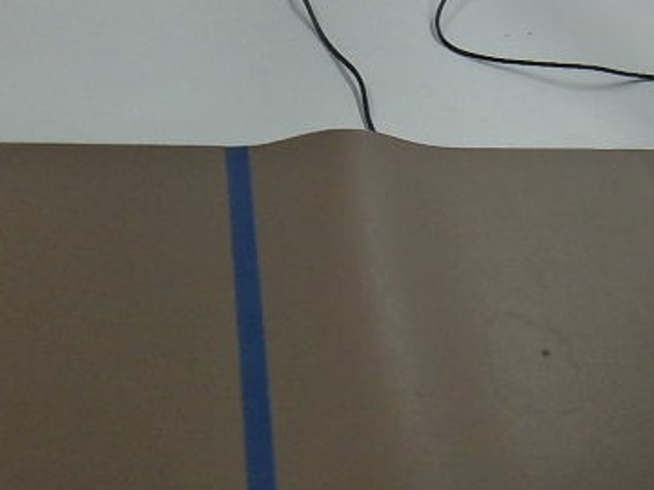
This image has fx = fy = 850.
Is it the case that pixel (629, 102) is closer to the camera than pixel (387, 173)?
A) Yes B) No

B

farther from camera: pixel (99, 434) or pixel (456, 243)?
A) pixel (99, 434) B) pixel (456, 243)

B

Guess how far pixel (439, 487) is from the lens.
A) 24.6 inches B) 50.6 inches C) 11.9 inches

C

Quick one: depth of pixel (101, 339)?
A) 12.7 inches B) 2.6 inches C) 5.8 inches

A

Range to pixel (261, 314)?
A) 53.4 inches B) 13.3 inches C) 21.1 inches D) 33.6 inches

B

